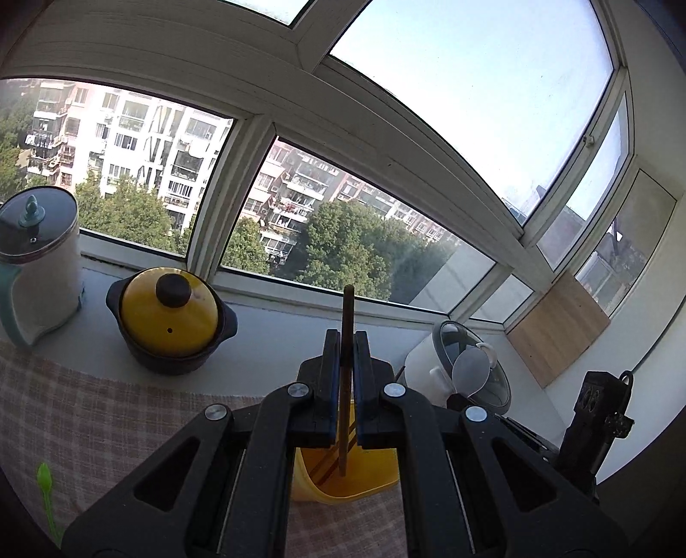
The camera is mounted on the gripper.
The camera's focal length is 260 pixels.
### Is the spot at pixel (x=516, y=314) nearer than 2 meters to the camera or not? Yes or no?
Yes

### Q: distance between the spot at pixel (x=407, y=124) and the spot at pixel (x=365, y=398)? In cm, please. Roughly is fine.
Roughly 46 centimeters

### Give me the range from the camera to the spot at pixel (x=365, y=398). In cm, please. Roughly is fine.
Roughly 8 centimeters

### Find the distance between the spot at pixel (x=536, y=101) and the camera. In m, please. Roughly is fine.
Roughly 0.44 meters

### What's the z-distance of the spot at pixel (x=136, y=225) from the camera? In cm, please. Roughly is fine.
Roughly 37 centimeters

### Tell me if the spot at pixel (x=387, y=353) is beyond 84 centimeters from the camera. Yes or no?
No

